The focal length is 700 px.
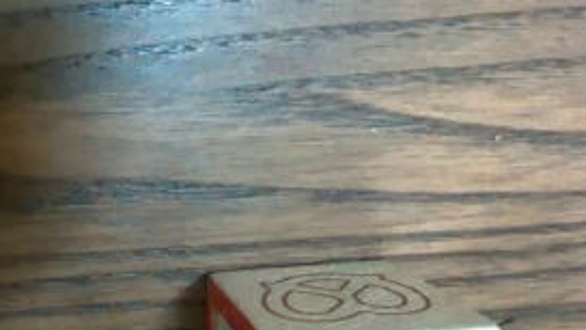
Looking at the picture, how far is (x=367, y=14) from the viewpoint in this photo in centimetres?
10.9

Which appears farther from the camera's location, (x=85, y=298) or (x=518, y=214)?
(x=518, y=214)

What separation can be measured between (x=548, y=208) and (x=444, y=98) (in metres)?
0.029

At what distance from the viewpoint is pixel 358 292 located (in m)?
0.102

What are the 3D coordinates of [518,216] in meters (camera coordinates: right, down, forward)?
(0.037, 0.009, 0.127)

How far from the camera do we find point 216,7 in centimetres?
10.0

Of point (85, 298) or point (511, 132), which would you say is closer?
point (85, 298)

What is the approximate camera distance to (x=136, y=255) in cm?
10.2

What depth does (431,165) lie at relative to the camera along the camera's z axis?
11.9 centimetres

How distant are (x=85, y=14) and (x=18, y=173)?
0.079 feet

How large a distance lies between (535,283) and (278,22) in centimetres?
6.6

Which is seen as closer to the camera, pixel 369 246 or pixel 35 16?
pixel 35 16

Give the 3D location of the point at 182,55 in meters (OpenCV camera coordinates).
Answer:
(-0.016, -0.016, 0.099)

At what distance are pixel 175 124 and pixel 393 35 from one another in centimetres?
3.6

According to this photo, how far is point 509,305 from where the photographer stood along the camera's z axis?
13.0 centimetres

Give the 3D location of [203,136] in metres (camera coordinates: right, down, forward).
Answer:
(-0.013, -0.004, 0.103)

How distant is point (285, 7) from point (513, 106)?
43 mm

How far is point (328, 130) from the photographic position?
0.110m

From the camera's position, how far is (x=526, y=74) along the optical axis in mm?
122

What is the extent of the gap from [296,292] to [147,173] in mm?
27

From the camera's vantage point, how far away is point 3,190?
0.093 m
